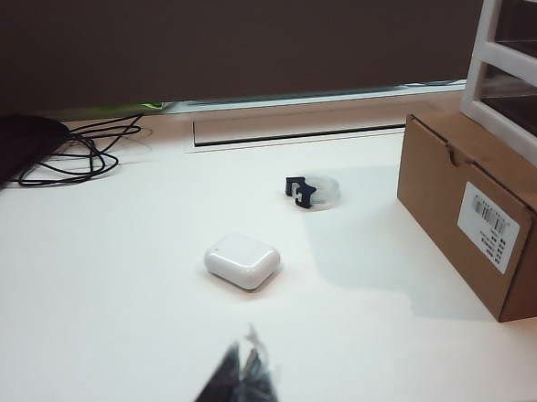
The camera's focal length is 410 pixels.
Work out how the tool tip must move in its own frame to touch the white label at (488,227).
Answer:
The gripper should go 0.144 m right, 0.073 m down and 0.171 m forward.
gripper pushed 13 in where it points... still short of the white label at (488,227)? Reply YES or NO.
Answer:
NO
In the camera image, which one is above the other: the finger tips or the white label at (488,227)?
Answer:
In the camera image, the white label at (488,227) is above the finger tips.
